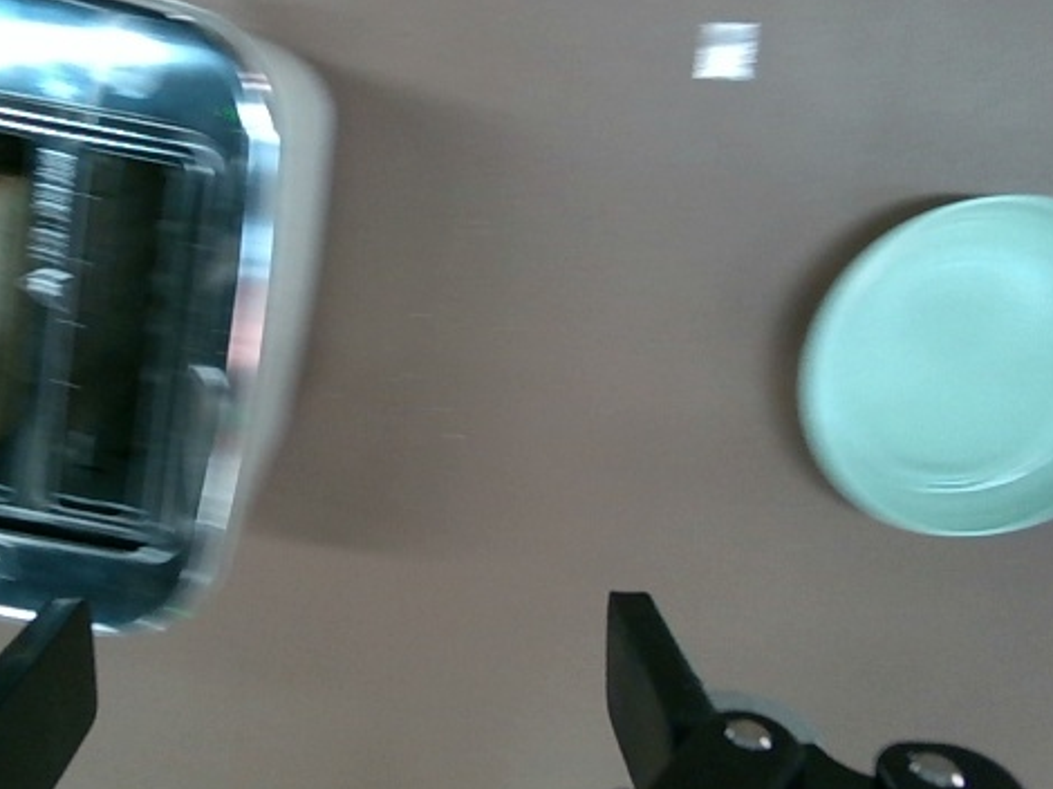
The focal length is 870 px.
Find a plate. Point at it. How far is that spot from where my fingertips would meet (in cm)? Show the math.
Where the fingertips would meet: at (355, 616), depth ≈ 16.4 cm
Plate: at (957, 384), depth ≈ 49.9 cm
Ahead = object depth − fingertip depth = 49.9 − 16.4 = 33.5 cm
Right of the fingertips ≈ 32.7 cm
Down from the fingertips ≈ -0.6 cm
Straight-line distance = √(ahead² + right² + down²) = √(33.5² + 32.7² + (-0.6)²) = 46.8 cm
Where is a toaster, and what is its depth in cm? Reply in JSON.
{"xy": [166, 137], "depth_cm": 30.0}
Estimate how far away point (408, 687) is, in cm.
55.3
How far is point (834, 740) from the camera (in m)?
0.556
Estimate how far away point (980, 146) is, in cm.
47.8
